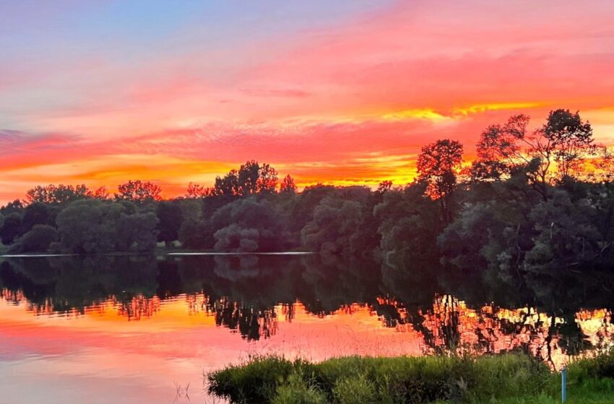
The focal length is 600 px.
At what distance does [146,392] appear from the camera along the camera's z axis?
65.6ft

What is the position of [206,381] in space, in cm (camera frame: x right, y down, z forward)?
(-348, 619, 2061)

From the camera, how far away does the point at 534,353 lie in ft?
73.5

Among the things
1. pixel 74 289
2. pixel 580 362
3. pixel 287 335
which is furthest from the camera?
pixel 74 289

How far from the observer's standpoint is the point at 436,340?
2636cm

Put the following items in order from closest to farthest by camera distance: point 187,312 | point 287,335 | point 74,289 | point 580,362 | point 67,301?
1. point 580,362
2. point 287,335
3. point 187,312
4. point 67,301
5. point 74,289

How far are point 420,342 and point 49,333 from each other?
20476mm

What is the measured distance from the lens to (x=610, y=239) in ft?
196

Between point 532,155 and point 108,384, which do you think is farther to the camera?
point 532,155

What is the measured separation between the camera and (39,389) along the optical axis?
20547 millimetres

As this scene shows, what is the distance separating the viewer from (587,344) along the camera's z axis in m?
24.4

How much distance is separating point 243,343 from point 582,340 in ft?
48.9

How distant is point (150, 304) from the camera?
150 feet

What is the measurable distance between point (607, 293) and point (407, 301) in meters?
14.1

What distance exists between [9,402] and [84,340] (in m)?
11.8

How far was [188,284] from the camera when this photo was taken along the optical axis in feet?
197

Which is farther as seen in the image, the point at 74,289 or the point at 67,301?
the point at 74,289

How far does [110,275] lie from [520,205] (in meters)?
49.0

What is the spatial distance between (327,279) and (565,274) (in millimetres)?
22580

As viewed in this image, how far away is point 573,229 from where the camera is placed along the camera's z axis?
57469 millimetres

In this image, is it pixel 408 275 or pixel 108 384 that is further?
pixel 408 275

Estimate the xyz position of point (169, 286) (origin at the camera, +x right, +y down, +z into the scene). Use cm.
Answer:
(-1366, 835, 5931)

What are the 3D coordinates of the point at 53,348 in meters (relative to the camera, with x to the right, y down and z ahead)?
(-12.13, 7.04, 28.64)
